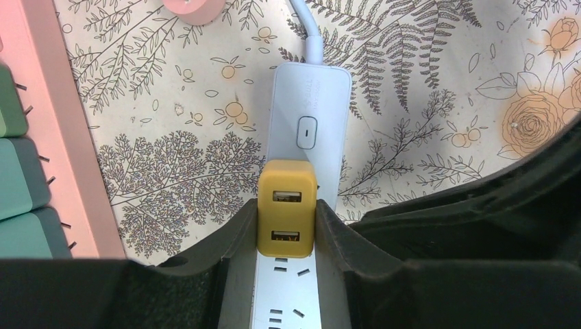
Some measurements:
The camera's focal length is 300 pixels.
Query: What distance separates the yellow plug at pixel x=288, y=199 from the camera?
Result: About 0.129 m
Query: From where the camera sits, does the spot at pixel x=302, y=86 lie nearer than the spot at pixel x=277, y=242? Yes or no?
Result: No
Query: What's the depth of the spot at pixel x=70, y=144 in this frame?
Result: About 0.176 m
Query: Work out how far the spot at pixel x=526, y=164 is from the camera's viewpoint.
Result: About 0.106 m
